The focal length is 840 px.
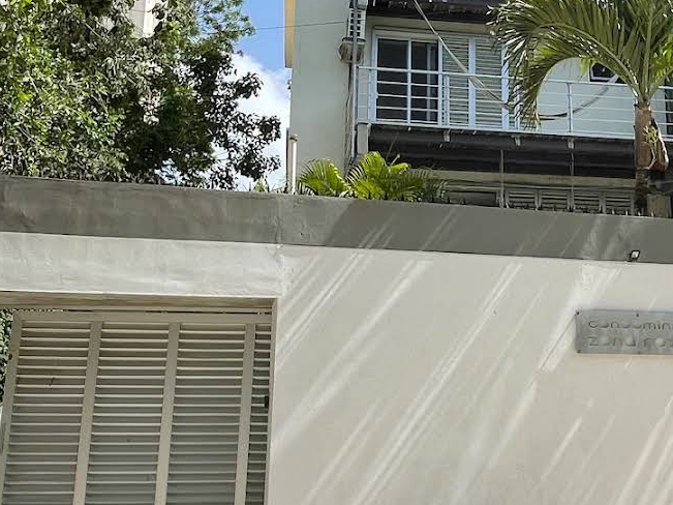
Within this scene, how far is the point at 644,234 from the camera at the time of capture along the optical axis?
7.09 meters

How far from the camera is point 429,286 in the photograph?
6.67m

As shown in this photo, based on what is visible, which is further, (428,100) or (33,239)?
(428,100)

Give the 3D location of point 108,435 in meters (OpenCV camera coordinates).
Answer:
(-1.87, 1.49, 7.13)

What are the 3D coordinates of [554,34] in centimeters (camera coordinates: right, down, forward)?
(198, -197, 745)

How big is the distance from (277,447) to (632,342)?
3000mm

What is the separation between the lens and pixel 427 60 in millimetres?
14548

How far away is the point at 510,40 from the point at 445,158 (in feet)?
21.1

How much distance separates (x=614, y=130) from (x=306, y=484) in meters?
9.96

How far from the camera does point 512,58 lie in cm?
757

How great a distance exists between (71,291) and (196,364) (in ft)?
4.75

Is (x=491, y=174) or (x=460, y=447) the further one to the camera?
(x=491, y=174)

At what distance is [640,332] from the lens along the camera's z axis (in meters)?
6.93

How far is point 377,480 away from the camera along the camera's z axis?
20.9ft

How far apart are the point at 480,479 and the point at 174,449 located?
2519mm

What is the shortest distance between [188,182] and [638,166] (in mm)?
9058

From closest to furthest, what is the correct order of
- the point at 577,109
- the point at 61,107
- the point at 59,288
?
the point at 59,288
the point at 61,107
the point at 577,109

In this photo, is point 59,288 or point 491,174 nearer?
point 59,288

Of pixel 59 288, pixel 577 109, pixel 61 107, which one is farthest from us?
pixel 577 109

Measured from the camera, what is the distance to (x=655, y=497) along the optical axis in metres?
6.79

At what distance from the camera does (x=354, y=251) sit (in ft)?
21.7

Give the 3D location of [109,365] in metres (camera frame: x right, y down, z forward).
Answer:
(-1.90, 0.94, 7.23)

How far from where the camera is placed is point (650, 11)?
7.02 m
